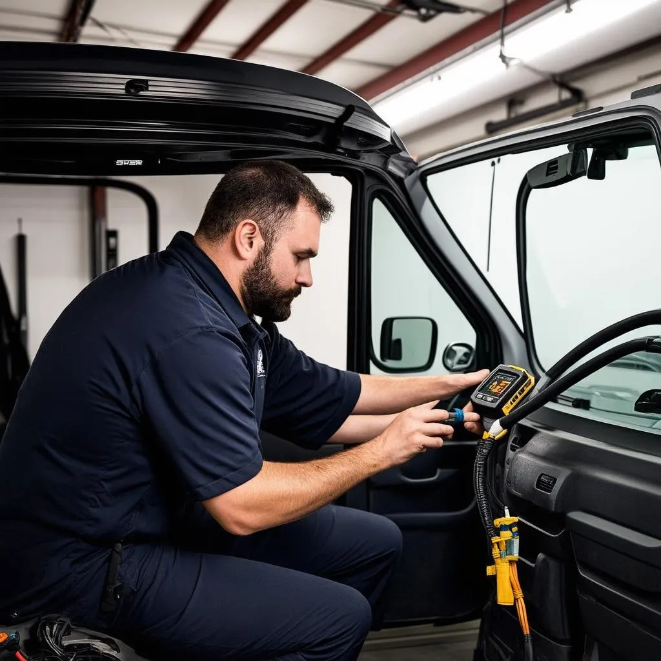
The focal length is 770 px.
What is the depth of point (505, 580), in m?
1.671
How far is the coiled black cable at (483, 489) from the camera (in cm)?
174.9
